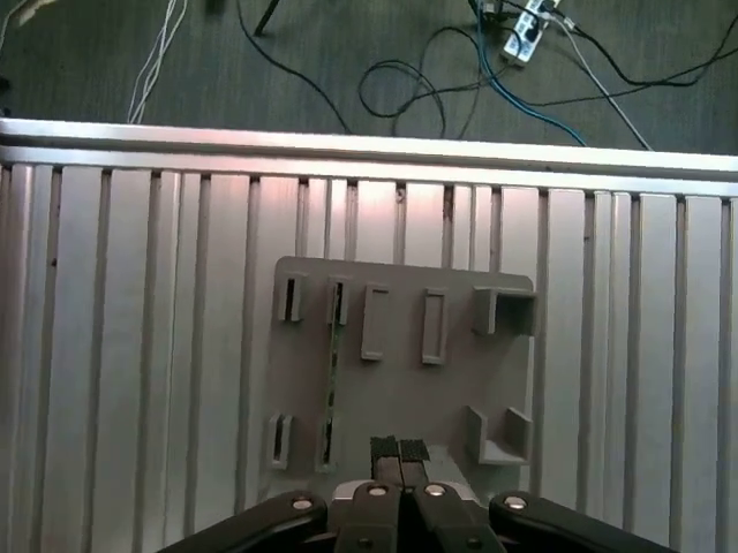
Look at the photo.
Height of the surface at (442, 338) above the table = 2 centimeters.
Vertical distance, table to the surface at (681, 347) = 0 centimeters.
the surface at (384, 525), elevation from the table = 27 centimeters.
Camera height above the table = 37 centimeters.
